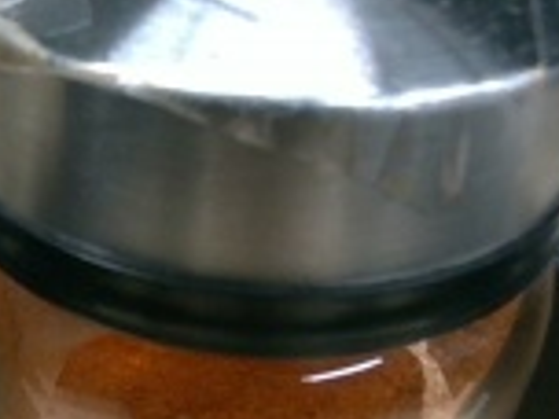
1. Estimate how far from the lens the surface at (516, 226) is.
Roughly 65 mm
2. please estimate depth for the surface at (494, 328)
Roughly 72 mm
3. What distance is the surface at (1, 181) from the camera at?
Roughly 59 mm
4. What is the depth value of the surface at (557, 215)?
Roughly 69 mm
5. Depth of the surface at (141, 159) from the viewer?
Roughly 53 mm
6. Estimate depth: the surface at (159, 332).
Roughly 60 mm
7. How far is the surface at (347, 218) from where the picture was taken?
Roughly 57 mm
